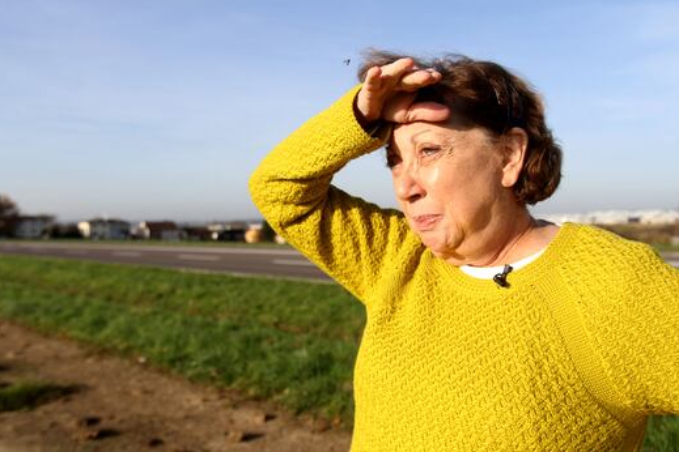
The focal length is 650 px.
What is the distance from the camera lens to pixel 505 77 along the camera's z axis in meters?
1.51

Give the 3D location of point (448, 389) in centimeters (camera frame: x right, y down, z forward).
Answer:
(23, 35, 138)

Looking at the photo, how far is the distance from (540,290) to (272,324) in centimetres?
739

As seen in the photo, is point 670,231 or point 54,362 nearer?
point 54,362

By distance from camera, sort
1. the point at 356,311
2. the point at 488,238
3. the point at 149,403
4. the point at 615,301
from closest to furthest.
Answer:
the point at 615,301, the point at 488,238, the point at 149,403, the point at 356,311

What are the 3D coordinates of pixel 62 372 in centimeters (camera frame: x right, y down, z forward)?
(-268, 142, 618)

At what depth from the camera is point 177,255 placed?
2479 cm

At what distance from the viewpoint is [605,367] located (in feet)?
3.98

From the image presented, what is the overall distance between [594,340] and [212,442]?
3.63 meters

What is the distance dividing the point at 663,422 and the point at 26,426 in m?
4.24

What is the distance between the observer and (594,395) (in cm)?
124

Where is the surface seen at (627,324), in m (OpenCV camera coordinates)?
(0.53, 0.18, 1.20)

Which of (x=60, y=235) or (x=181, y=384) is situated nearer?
(x=181, y=384)

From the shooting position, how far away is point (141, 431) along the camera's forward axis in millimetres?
4540

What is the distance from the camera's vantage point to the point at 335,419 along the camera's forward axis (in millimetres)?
4670

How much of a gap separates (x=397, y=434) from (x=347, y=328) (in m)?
6.36

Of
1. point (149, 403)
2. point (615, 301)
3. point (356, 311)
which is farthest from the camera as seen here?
point (356, 311)

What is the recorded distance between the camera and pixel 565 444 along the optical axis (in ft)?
4.13

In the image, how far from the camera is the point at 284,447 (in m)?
4.26

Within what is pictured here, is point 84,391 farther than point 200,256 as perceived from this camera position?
No

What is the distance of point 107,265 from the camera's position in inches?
678

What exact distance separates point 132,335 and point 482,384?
676 centimetres

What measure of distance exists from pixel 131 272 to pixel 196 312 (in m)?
5.79
